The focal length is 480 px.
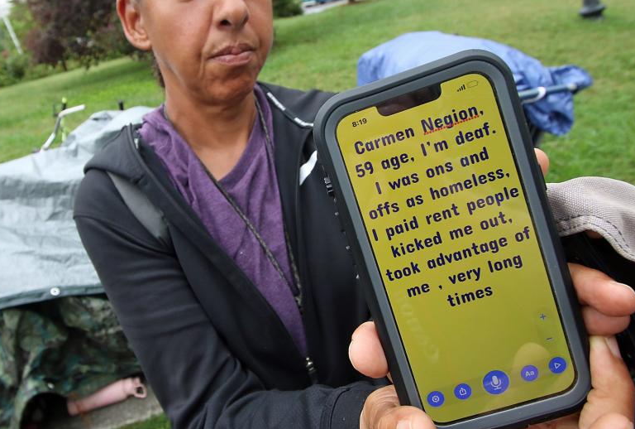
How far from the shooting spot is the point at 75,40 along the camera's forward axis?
1389 centimetres

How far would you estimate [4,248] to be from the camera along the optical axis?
2.32 m

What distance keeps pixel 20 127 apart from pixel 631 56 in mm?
10466

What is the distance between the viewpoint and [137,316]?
3.45ft

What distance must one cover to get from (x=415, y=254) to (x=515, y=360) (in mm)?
240

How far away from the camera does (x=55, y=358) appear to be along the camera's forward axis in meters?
2.45

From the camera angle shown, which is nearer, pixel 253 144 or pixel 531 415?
pixel 531 415

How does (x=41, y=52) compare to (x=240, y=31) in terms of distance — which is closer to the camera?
(x=240, y=31)

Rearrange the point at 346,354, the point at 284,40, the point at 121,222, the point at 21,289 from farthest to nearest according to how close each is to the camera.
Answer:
the point at 284,40, the point at 21,289, the point at 346,354, the point at 121,222

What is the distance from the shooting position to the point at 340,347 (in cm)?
122

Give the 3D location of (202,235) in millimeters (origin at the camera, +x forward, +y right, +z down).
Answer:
(1071, -261, 47)

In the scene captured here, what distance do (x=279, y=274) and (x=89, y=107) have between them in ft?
32.3

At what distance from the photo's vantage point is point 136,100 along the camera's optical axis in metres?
9.04

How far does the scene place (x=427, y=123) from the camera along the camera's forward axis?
81cm

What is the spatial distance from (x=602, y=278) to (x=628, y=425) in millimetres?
218

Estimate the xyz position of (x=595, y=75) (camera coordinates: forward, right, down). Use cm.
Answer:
(588, 314, -160)

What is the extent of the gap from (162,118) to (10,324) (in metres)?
1.56

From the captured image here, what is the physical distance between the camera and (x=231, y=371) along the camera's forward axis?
1.05 meters

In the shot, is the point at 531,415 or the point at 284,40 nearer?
the point at 531,415

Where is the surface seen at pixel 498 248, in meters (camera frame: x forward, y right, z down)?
(0.84, 0.30, 0.05)

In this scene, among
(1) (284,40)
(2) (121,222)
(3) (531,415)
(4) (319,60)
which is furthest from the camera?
(1) (284,40)

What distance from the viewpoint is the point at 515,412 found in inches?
32.6

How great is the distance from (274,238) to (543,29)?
28.6 feet
